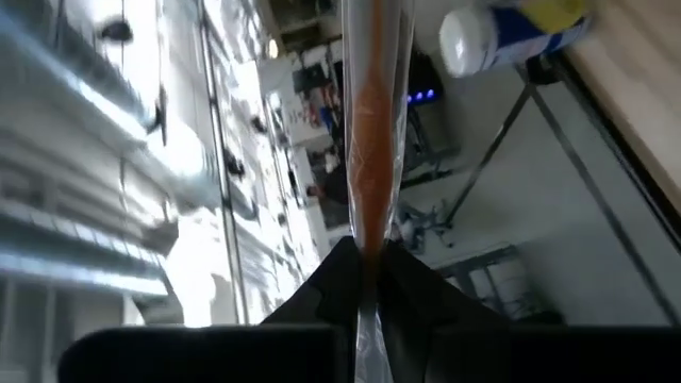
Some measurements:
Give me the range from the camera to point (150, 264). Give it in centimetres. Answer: roughly 261.2 cm
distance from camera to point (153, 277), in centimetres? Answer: roughly 260.9 cm
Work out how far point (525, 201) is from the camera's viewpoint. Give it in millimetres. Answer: roughly 2701 mm
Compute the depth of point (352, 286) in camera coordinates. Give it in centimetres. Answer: roughly 7.2 cm
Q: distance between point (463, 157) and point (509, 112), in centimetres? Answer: roughly 115.7 cm
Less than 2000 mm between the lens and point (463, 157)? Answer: nope
